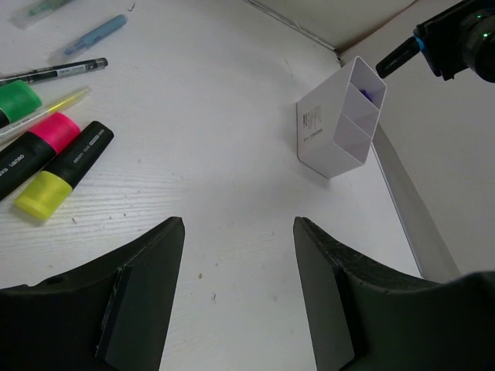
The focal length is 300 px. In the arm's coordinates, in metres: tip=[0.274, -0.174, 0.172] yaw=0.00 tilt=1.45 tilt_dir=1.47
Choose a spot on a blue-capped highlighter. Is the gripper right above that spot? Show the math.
Blue-capped highlighter: at (76, 48)
Where the gripper would land: (121, 282)
Offset right in the image ≈ -0.097 m
Offset up in the image ≈ 0.218 m
Image right, in the arm's axes = (cos(yaw), sin(yaw)) = (cos(0.00), sin(0.00)) = (1.000, 0.000)
Image up, in the arm's axes = (-sin(yaw), cos(yaw)) = (0.000, 1.000)
Move = offset right × image right + offset up × image up = -0.097 × (1.000, 0.000) + 0.218 × (0.000, 1.000) = (-0.097, 0.218) m
New position = tip + move = (0.274, -0.174) + (-0.097, 0.218) = (0.177, 0.044) m
Distance to move = √((-0.097)² + 0.218²) = 0.239 m
Lined up (within 0.02 m)? 0.239 ≥ 0.02, so no
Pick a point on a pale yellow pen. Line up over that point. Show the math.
Pale yellow pen: at (14, 129)
Where the gripper would land: (121, 282)
Offset right in the image ≈ -0.112 m
Offset up in the image ≈ 0.102 m
Image right, in the arm's axes = (cos(yaw), sin(yaw)) = (cos(0.00), sin(0.00)) = (1.000, 0.000)
Image up, in the arm's axes = (-sin(yaw), cos(yaw)) = (0.000, 1.000)
Move = offset right × image right + offset up × image up = -0.112 × (1.000, 0.000) + 0.102 × (0.000, 1.000) = (-0.112, 0.102) m
New position = tip + move = (0.274, -0.174) + (-0.112, 0.102) = (0.162, -0.072) m
Distance to move = √((-0.112)² + 0.102²) = 0.151 m
Already lined up (within 0.02 m)? 0.151 ≥ 0.02, so no
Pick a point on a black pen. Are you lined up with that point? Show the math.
Black pen: at (40, 75)
Where the gripper would land: (121, 282)
Offset right in the image ≈ -0.112 m
Offset up in the image ≈ 0.165 m
Image right, in the arm's axes = (cos(yaw), sin(yaw)) = (cos(0.00), sin(0.00)) = (1.000, 0.000)
Image up, in the arm's axes = (-sin(yaw), cos(yaw)) = (0.000, 1.000)
Move = offset right × image right + offset up × image up = -0.112 × (1.000, 0.000) + 0.165 × (0.000, 1.000) = (-0.112, 0.165) m
New position = tip + move = (0.274, -0.174) + (-0.112, 0.165) = (0.162, -0.009) m
Distance to move = √((-0.112)² + 0.165²) = 0.199 m
Lined up (within 0.02 m)? 0.199 ≥ 0.02, so no
